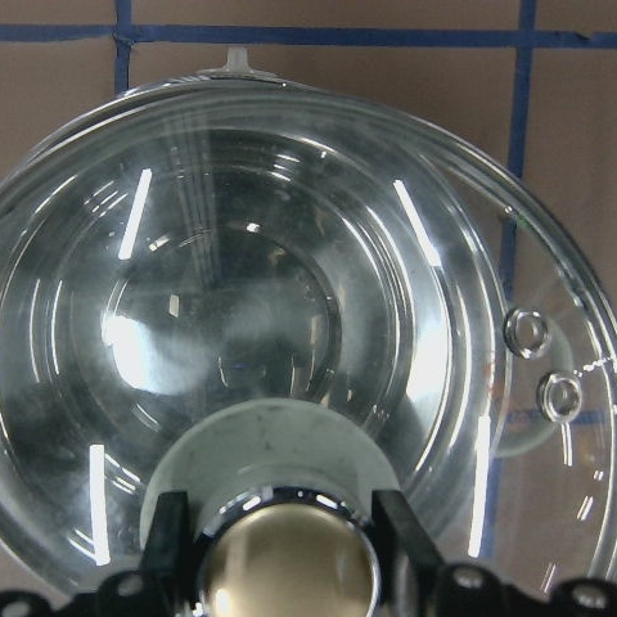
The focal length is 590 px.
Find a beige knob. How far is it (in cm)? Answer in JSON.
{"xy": [291, 559], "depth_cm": 13.3}
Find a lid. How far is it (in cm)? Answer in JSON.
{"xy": [216, 244], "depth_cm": 24.1}
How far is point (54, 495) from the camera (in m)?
0.243
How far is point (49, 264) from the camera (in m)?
0.216
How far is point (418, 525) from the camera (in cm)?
13.5
